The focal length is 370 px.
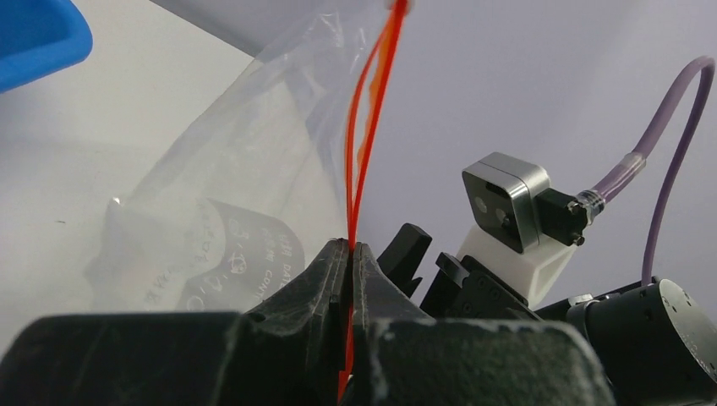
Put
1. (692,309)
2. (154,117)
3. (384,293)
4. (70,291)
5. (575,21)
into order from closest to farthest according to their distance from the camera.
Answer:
(384,293) < (692,309) < (70,291) < (154,117) < (575,21)

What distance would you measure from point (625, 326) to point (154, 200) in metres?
0.46

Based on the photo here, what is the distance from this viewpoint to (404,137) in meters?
0.86

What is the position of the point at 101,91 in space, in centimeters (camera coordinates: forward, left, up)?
(43.3, 31.4, 13.8)

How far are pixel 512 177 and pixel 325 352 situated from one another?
0.497ft

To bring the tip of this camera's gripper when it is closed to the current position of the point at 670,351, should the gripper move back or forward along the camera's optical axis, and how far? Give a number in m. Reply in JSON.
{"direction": "forward", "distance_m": 0.020}

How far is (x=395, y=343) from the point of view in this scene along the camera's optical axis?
0.106ft

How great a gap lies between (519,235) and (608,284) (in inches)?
30.58

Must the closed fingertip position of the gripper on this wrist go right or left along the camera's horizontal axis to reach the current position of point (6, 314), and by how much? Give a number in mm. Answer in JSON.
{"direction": "left", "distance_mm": 260}

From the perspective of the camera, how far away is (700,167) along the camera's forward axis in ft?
2.41

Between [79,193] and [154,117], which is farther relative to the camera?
[154,117]

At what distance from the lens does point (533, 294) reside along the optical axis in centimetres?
20.2

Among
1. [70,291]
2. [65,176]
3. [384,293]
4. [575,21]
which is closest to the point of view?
[384,293]

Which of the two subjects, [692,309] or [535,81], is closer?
[692,309]

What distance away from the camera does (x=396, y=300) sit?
3.35 inches

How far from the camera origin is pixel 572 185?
2.564ft

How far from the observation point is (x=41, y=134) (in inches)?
13.78

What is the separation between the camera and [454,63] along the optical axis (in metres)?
0.81

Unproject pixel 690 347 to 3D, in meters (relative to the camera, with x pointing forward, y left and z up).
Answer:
(0.166, -0.149, -0.064)

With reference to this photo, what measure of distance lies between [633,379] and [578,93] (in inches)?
28.46

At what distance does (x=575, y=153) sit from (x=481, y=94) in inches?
9.20

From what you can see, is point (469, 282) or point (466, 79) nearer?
point (469, 282)

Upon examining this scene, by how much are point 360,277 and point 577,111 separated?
0.82 metres

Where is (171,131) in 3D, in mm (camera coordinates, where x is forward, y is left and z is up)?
(504, 266, 105)

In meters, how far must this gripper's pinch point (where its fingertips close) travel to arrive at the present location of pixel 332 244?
0.02

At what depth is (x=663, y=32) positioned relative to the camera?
697 mm

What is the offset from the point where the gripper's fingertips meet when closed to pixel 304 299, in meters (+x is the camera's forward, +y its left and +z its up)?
(-0.063, 0.009, -0.005)
